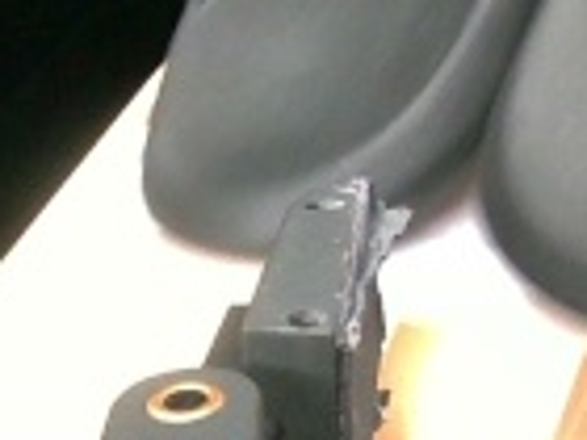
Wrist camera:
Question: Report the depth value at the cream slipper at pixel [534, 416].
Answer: 27.1 centimeters

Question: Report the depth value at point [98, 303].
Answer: 49.2 centimeters

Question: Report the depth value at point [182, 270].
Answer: 47.8 centimeters

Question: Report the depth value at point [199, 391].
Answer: 7.3 centimeters

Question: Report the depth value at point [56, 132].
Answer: 143.2 centimeters

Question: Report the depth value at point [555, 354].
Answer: 28.2 centimeters

